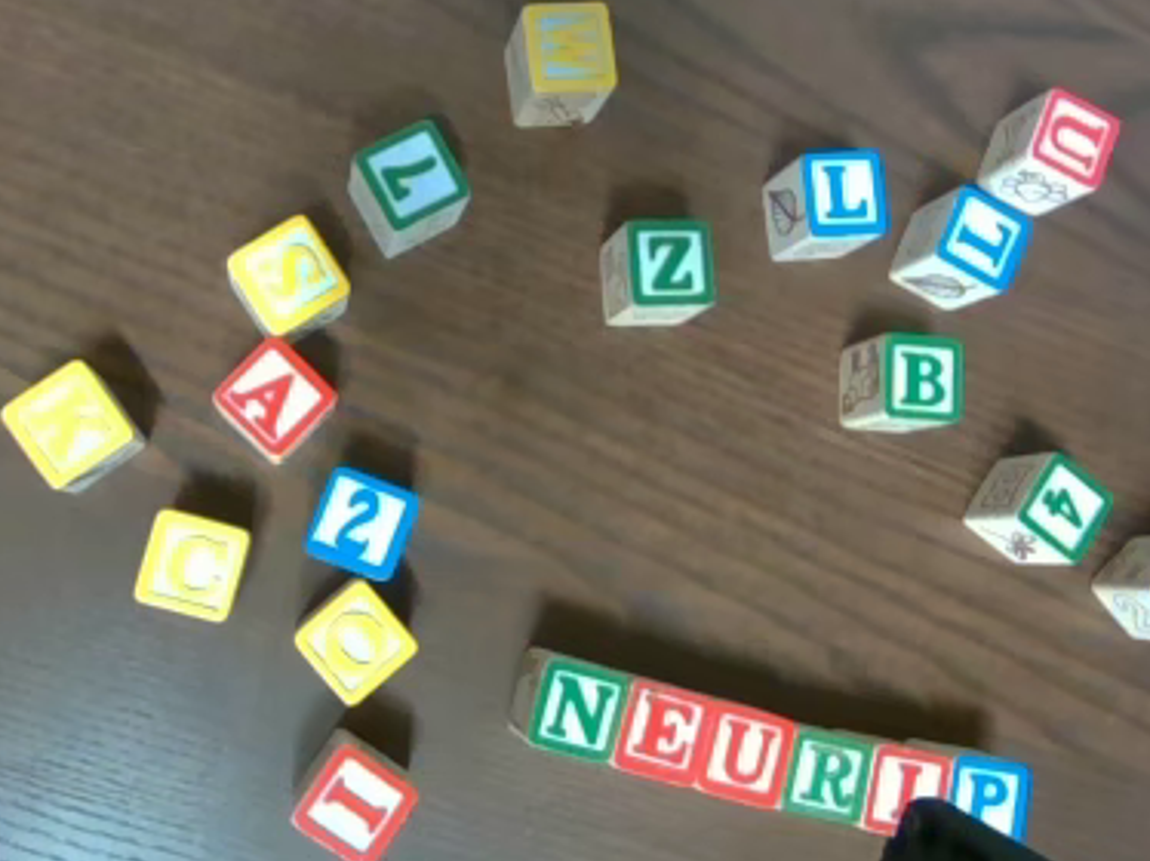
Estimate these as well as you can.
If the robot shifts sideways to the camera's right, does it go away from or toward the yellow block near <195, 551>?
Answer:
Away from
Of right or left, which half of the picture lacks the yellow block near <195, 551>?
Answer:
Right
